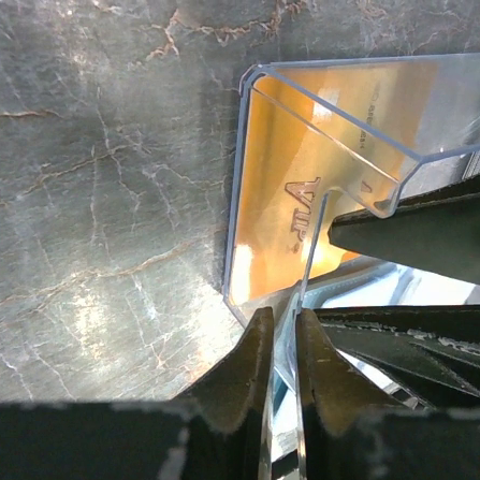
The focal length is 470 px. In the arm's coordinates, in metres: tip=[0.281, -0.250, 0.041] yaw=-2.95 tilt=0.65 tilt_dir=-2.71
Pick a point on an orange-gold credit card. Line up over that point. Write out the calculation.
Orange-gold credit card: pixel (311, 153)
Spot straight below the gripper: (228, 257)
Offset right in the picture ≈ 0.035 m
Offset up in the picture ≈ 0.033 m
Picture right, in the arm's axes = (cos(yaw), sin(yaw)) = (cos(-2.95), sin(-2.95)) = (-0.982, -0.190)
Picture up, in the arm's axes = (-sin(yaw), cos(yaw)) = (0.190, -0.982)
Move = offset right · picture right + offset up · picture up = 0.035 · (-0.982, -0.190) + 0.033 · (0.190, -0.982) = (-0.028, -0.039) m
New position = tip + move = (0.281, -0.250) + (-0.028, -0.039) = (0.253, -0.289) m
Distance to move = √((-0.028)² + (-0.039)²) = 0.048 m
Lined up before the move (within 0.02 m)? 0.048 ≥ 0.02, so no
